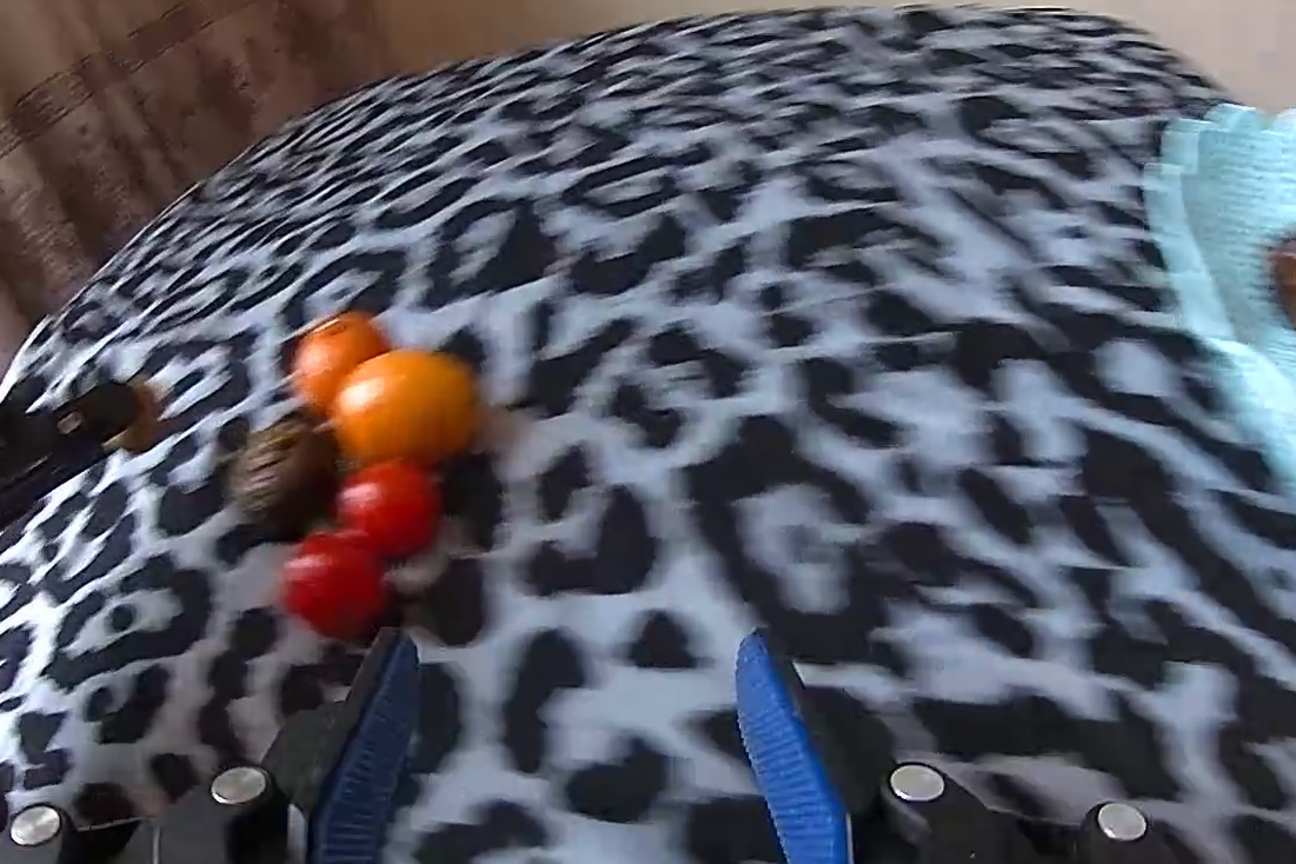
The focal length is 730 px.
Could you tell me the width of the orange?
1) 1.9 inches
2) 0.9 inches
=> 1
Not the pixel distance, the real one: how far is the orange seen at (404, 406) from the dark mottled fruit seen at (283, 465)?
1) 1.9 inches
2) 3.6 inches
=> 1
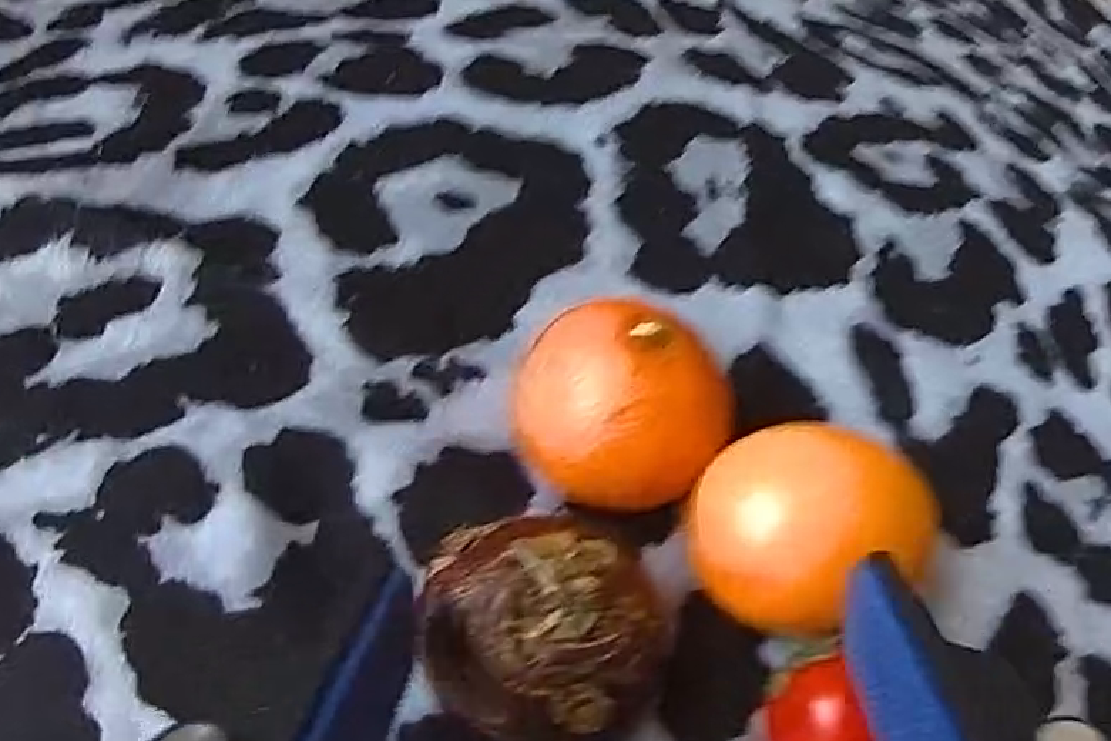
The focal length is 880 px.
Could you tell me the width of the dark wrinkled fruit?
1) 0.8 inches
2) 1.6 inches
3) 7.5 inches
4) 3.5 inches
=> 2
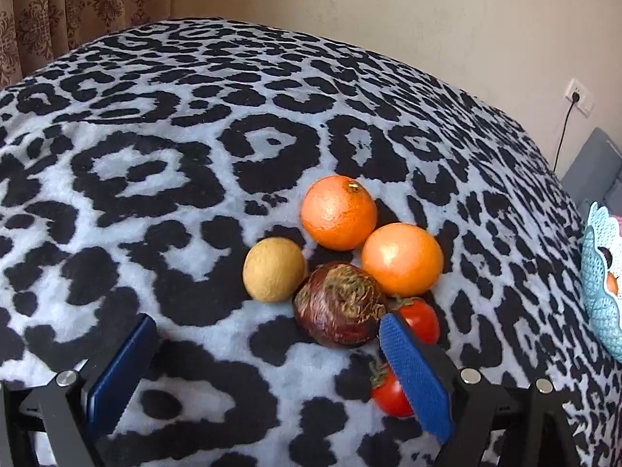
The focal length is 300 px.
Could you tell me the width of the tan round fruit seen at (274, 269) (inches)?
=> 1.0 inches
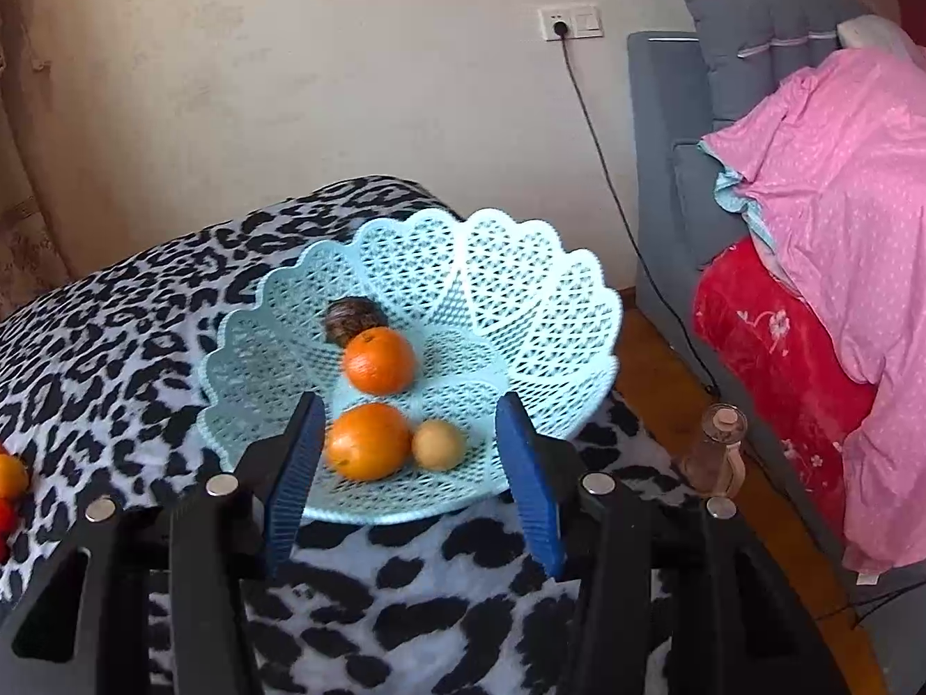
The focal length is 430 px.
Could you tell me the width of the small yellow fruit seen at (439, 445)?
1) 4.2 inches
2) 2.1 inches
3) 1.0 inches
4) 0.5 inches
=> 3
